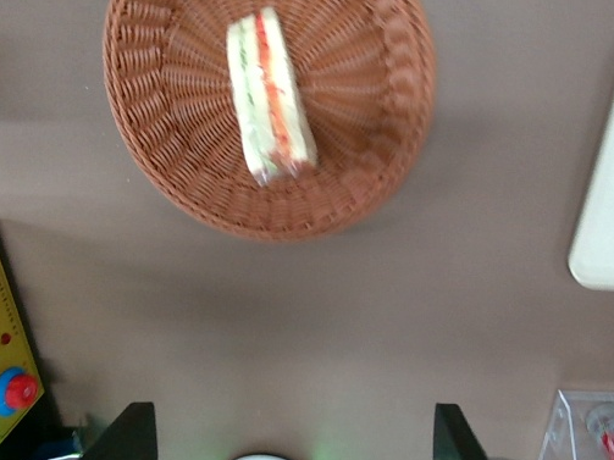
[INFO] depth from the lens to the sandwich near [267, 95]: 39.3 centimeters
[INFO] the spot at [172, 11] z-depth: 45.5 centimeters
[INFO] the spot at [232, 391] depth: 64.1 centimeters
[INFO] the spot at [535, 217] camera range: 49.9 centimeters
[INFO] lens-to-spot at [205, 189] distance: 50.0 centimeters
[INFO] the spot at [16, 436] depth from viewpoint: 60.2 centimeters
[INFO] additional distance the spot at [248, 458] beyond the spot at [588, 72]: 22.7 centimeters
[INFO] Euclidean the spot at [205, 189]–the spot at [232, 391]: 29.7 centimeters
